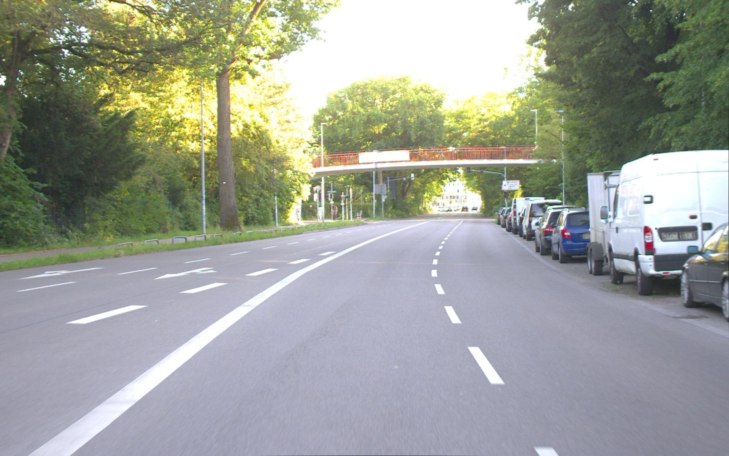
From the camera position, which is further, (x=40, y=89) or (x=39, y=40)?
(x=40, y=89)

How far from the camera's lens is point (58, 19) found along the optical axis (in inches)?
1542

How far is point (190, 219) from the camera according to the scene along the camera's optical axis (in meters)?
70.8

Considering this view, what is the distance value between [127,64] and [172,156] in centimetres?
1793

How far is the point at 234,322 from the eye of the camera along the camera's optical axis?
1713 centimetres

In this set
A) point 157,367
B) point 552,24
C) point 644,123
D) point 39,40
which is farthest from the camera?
point 552,24

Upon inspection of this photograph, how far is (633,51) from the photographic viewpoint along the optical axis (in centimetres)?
4094

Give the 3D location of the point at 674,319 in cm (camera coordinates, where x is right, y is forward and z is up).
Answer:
(445, 1855, -135)

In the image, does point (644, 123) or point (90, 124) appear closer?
point (644, 123)

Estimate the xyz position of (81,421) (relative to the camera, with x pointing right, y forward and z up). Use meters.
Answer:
(-1.98, 9.20, -1.39)

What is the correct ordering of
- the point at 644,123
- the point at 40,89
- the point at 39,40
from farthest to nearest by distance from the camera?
the point at 40,89 > the point at 39,40 > the point at 644,123

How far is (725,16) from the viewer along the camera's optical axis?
87.9 ft

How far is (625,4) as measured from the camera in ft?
134

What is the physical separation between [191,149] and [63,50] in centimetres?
2956

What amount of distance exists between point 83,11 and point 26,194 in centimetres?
778

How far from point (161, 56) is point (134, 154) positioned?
213 inches

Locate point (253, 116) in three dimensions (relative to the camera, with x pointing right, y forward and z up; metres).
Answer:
(-6.52, 78.09, 6.38)

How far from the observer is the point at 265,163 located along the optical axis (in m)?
78.9

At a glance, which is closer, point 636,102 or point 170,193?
point 636,102

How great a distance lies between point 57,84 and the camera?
47498 millimetres

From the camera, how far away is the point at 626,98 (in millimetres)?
40237

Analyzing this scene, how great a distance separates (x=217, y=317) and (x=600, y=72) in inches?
947

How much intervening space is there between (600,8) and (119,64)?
17034mm
